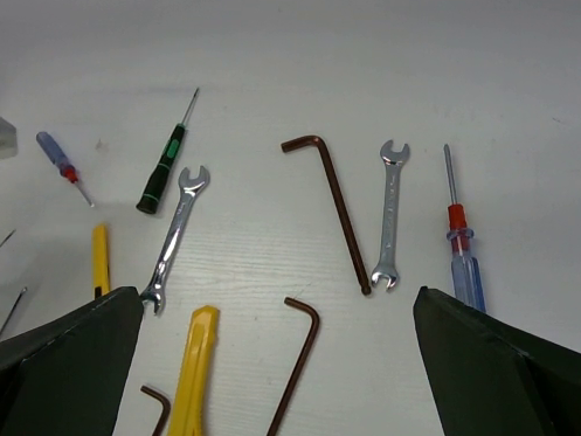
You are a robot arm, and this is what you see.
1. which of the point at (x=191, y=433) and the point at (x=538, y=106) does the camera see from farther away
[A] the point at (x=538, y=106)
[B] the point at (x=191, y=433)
A
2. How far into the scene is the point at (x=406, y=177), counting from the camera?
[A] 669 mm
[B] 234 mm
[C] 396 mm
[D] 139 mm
C
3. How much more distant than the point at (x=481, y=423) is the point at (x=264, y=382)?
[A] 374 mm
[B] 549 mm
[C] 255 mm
C
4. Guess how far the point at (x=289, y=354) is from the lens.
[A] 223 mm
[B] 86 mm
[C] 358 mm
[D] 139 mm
C
